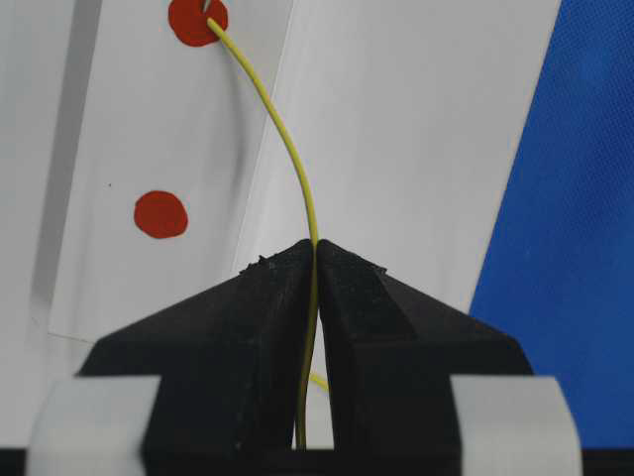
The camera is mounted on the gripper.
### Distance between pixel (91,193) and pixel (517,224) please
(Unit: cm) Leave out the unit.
15.3

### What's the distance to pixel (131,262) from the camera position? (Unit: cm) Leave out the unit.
20.6

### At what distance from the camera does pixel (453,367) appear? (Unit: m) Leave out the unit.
0.071

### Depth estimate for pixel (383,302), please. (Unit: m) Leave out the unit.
0.101

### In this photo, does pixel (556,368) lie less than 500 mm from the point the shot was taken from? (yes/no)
yes

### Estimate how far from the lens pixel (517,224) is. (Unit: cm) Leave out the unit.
23.7

